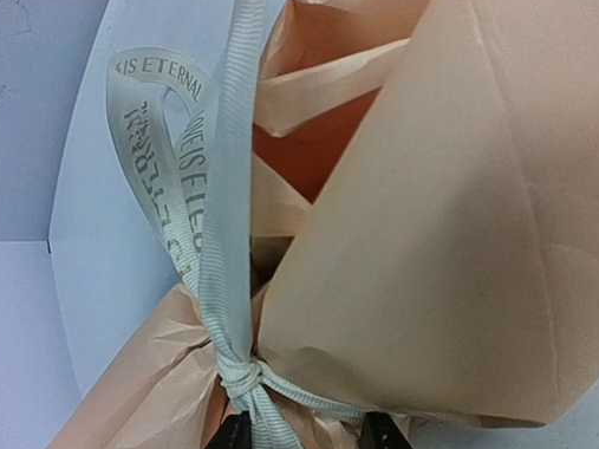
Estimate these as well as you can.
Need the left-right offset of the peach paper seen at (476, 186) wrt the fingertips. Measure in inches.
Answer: 1.1 in right
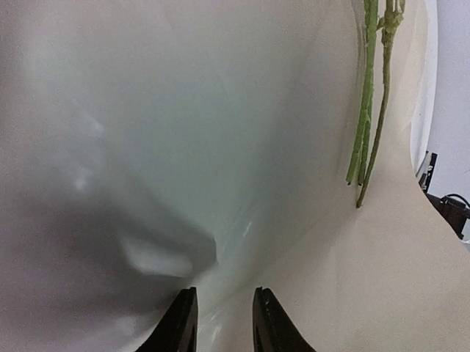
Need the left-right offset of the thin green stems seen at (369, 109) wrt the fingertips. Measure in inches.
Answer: 4.1 in right
